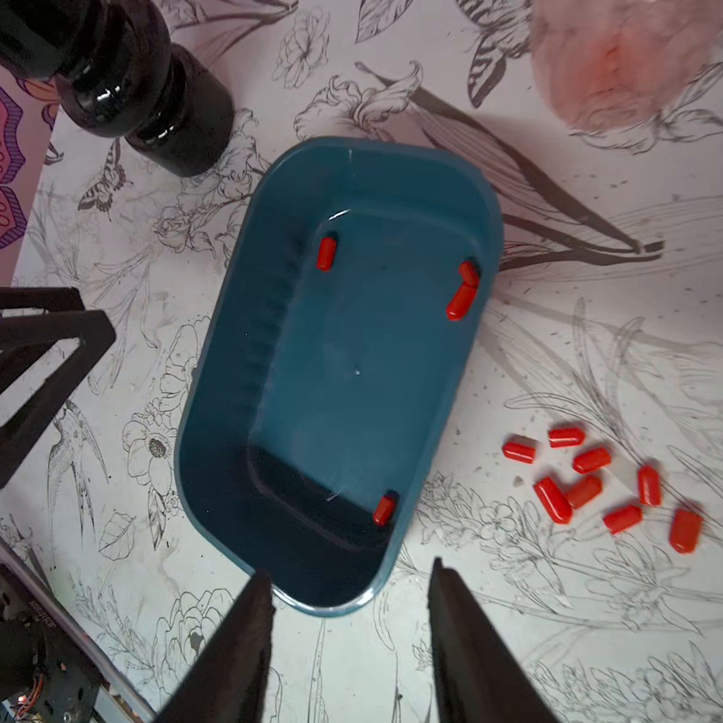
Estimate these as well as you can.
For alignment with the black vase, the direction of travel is left.
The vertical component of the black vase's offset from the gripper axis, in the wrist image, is one hundred eighteen millimetres up.
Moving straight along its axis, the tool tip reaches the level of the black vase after two hundred ninety-three millimetres.
